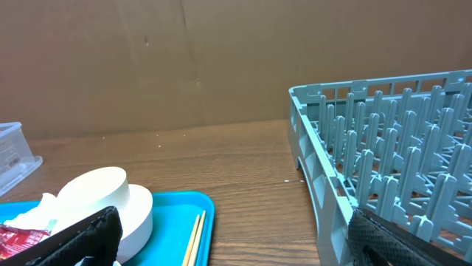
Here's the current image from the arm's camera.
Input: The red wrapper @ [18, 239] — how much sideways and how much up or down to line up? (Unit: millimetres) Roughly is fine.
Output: 286 to the left, then 189 down
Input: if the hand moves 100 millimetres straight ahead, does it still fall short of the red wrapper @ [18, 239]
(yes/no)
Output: Yes
